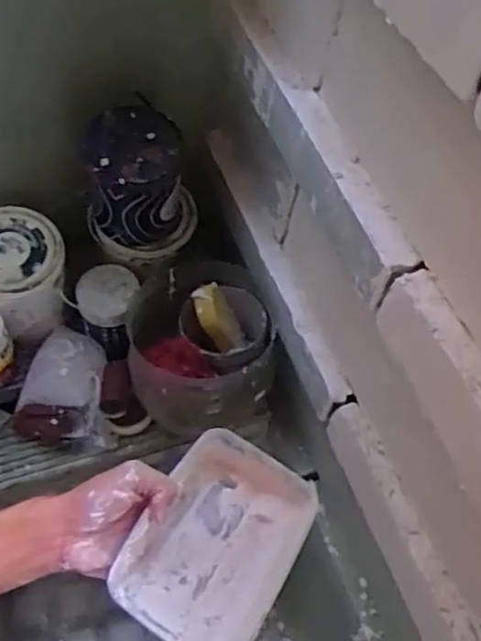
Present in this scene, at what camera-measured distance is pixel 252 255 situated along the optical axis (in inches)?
42.23

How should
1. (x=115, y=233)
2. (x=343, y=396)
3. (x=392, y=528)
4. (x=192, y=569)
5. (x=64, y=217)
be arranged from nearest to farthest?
1. (x=192, y=569)
2. (x=392, y=528)
3. (x=343, y=396)
4. (x=115, y=233)
5. (x=64, y=217)

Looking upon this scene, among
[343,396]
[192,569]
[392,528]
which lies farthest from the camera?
[343,396]

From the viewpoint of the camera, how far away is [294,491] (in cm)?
56.0

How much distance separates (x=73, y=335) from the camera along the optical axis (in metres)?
1.14

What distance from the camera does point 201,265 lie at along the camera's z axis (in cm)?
110.3

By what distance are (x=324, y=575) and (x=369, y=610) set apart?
16.69 inches

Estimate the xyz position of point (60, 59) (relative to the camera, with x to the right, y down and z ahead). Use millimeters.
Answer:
(-317, -461, 1176)

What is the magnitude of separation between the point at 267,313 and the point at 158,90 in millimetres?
456

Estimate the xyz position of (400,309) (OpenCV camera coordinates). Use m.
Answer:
(0.165, -0.011, 0.689)

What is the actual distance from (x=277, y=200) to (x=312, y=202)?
0.750 ft

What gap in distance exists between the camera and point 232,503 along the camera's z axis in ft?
1.84

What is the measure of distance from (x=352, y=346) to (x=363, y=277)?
226 mm

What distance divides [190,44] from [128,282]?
0.40m

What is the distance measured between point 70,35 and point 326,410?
76.5 cm

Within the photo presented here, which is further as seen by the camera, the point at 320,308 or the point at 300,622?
the point at 300,622

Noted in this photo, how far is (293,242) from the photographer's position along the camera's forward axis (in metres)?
1.03

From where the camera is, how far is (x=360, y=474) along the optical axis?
88.2 cm

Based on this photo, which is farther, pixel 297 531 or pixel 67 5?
pixel 67 5

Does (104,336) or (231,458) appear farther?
(104,336)

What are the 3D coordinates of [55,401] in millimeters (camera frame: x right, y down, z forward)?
(-300, 131, 1057)

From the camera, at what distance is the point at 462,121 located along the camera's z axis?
0.76 m

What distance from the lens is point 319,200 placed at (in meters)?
0.81
